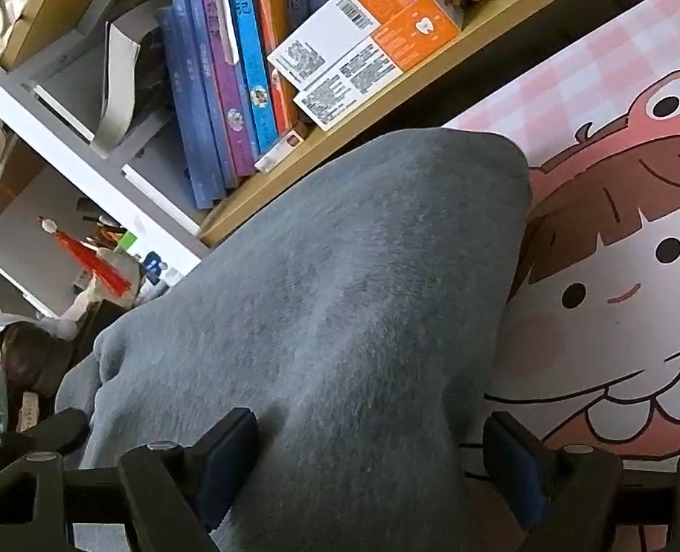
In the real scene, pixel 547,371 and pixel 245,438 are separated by 9.8 cm, point to point.
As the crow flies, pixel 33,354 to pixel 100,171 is 27.9 cm.
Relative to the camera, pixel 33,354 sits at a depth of 62.9 cm.
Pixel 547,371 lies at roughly 16.7 cm from the camera.
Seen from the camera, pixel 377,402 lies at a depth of 11.6 cm.
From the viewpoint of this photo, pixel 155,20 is 48.4 cm away.
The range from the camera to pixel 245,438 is 12.4 cm.
